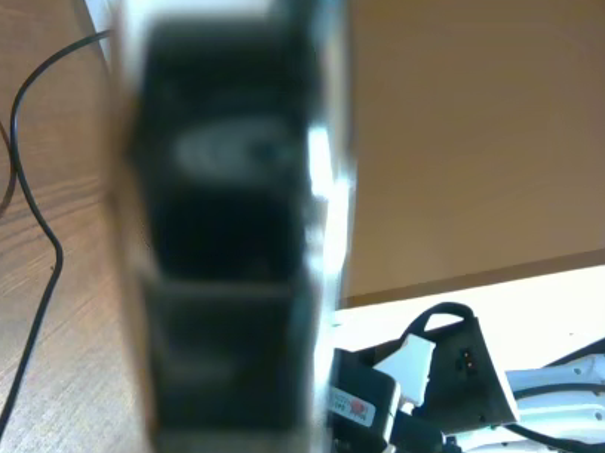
[request] What is the distance between the camera and the spot at column 21, row 56?
[reply] 38.8 cm
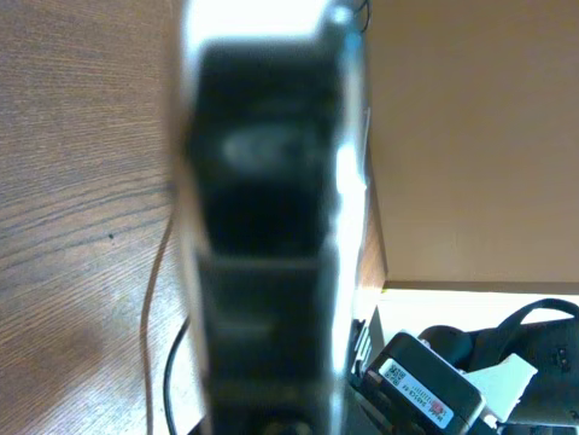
[request] What is the distance between the camera and the spot at column 106, row 179?
[reply] 24.9 cm
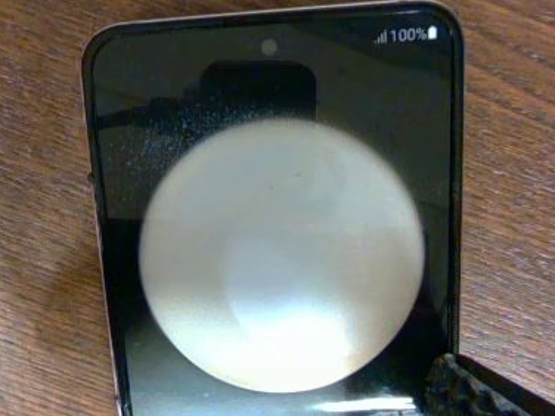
[request] What is the distance between the camera and the spot at column 476, row 0?
[reply] 10.1 cm
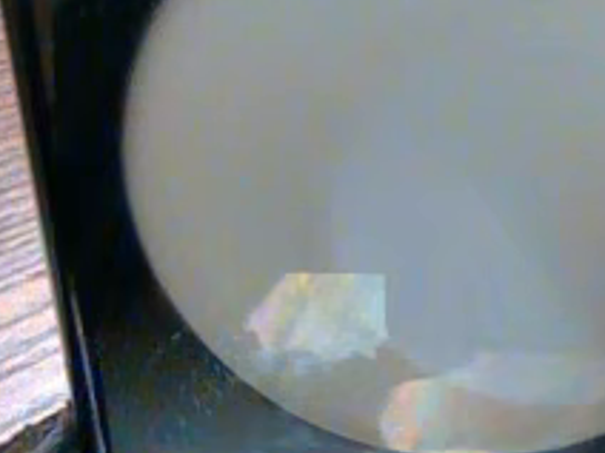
[request] What is the distance between the camera and the spot at column 589, row 29?
[reply] 6.6 cm
